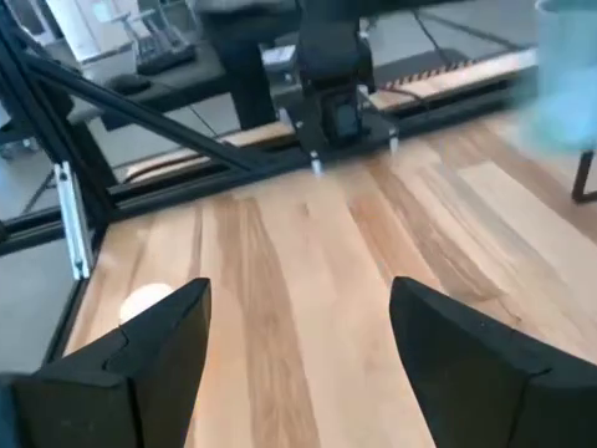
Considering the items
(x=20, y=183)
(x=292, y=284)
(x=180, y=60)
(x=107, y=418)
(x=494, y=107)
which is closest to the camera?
(x=107, y=418)

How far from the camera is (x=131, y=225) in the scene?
0.546 metres

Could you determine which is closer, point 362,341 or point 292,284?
point 362,341

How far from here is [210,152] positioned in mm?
533

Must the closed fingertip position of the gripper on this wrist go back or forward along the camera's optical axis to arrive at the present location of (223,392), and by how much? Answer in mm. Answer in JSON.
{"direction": "forward", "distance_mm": 205}

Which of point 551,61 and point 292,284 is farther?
point 551,61

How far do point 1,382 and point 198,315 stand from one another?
0.055m

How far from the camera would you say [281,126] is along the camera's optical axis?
0.674 m

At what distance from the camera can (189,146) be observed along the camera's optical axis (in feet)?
1.717

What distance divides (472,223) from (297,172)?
0.239 metres

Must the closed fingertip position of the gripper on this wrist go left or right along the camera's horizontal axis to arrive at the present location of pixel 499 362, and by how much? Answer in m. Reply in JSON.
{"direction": "right", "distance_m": 0.030}

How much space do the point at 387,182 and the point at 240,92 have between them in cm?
52.4

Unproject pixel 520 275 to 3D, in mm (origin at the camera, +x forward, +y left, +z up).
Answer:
(349, -184, -43)

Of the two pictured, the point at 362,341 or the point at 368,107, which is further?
the point at 368,107

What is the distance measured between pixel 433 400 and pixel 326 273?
0.311 metres

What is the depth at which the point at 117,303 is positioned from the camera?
1.392ft

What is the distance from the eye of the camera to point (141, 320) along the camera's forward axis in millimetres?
75

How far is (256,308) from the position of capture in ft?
1.245

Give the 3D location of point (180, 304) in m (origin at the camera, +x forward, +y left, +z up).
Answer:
(0.084, 0.025, -0.017)

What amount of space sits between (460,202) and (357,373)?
22.7cm

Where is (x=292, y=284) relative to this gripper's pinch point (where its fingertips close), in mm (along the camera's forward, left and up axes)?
(284, 8, -40)

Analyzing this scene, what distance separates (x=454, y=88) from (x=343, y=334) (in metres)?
0.447

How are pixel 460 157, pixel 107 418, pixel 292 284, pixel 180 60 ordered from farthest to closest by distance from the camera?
1. pixel 180 60
2. pixel 460 157
3. pixel 292 284
4. pixel 107 418

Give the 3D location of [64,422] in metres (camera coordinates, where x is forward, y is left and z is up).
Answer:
(0.039, 0.024, -0.021)

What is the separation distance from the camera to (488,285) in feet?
1.140

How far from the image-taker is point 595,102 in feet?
1.446

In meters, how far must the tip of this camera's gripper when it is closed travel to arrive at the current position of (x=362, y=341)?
0.236
